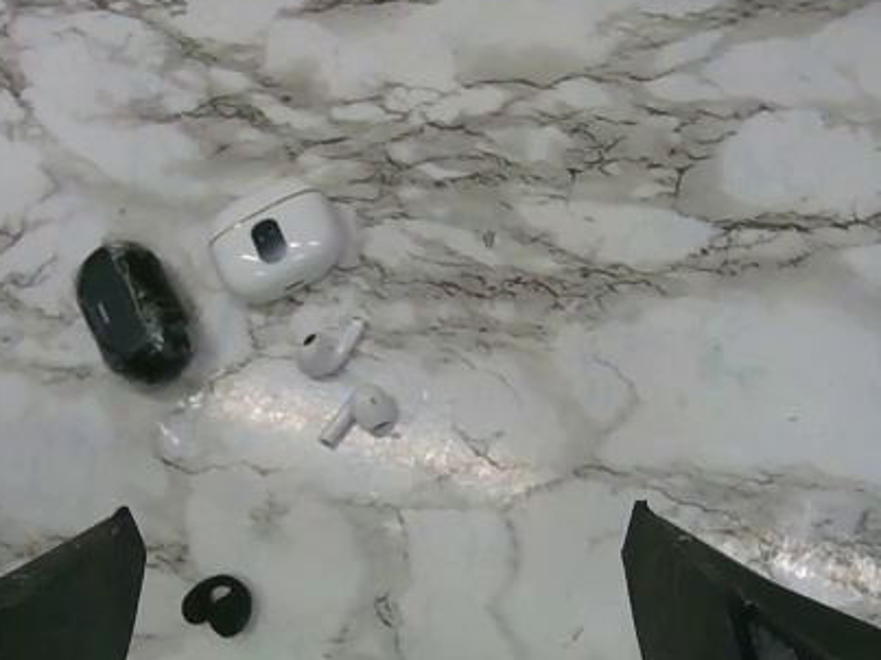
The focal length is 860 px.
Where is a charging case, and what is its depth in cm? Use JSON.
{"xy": [280, 237], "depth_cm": 34.1}
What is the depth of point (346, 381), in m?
0.35
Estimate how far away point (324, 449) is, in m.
0.34
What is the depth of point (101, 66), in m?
0.41
